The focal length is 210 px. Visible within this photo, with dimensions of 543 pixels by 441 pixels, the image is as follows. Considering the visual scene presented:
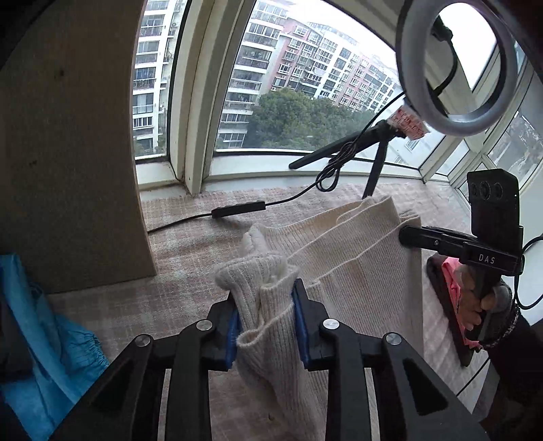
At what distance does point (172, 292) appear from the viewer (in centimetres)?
19.2

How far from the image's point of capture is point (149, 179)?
245 millimetres

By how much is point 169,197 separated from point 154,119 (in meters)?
0.11

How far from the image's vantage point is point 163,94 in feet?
0.61

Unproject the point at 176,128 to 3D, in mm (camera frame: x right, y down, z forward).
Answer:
(-107, -117, 207)

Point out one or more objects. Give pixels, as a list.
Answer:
- cream ribbed knit sweater [356, 257]

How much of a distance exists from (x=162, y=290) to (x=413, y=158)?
2.641 feet

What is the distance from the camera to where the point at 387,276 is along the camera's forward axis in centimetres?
14.5

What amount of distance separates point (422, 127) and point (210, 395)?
1.199 ft

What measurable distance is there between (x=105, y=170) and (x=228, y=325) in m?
0.12

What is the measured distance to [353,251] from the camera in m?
0.15

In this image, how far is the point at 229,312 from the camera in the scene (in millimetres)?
82

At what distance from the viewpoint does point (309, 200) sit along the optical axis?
1.102ft

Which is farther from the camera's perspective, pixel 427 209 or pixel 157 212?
pixel 427 209

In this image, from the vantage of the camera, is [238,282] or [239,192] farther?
[239,192]

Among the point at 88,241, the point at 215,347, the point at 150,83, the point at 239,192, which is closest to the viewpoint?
the point at 215,347

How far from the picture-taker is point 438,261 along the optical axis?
32.2 cm

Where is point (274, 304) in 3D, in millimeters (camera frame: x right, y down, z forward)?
(2, 32, 85)
